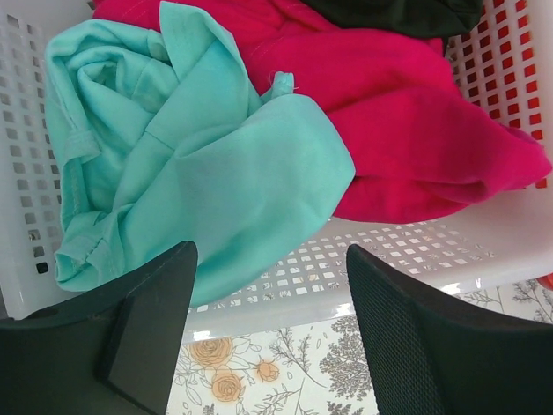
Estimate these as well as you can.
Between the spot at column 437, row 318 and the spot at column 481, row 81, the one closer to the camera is the spot at column 437, row 318.
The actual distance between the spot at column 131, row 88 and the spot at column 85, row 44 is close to 3.8cm.
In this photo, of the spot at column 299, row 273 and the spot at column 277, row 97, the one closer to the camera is the spot at column 277, row 97.
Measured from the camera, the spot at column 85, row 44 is 21.2cm away.
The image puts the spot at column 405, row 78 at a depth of 22.5cm.
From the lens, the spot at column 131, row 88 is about 21.8cm away.
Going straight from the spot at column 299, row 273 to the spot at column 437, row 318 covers 16.8cm.
